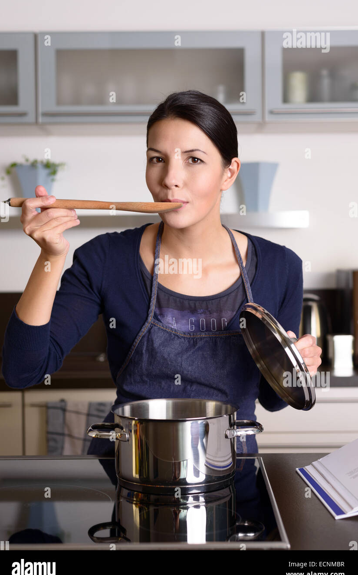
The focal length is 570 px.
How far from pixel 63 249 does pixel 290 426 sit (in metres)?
1.55

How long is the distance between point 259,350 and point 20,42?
6.50ft

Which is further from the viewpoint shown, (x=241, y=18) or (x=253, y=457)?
(x=241, y=18)

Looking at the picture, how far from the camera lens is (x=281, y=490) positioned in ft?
3.01

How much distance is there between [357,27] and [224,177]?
1.53 m

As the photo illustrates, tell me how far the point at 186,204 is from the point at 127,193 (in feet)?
5.36

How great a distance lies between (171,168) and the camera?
1236mm

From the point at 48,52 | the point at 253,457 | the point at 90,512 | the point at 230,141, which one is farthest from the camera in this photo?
the point at 48,52

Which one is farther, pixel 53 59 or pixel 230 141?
pixel 53 59

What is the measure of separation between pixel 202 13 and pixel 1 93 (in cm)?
102

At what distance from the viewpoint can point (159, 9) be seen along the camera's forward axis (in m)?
2.71

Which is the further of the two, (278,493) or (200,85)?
(200,85)

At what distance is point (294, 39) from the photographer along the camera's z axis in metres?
2.47

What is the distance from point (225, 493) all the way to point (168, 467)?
109mm

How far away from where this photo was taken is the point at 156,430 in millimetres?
806

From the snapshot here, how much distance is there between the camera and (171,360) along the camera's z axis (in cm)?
130

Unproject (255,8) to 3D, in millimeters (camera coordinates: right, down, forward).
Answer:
(362, -1320, 2727)

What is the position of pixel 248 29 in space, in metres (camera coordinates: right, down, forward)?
(0.33, -1.23, 2.73)

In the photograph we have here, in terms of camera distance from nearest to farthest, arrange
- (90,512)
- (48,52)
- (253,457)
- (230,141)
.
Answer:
(90,512), (253,457), (230,141), (48,52)

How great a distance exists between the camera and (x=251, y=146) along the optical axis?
2807 millimetres

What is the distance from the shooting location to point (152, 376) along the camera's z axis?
1290 millimetres

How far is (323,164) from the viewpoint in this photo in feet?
9.26

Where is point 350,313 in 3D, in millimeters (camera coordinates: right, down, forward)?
(821, 125, 2753)
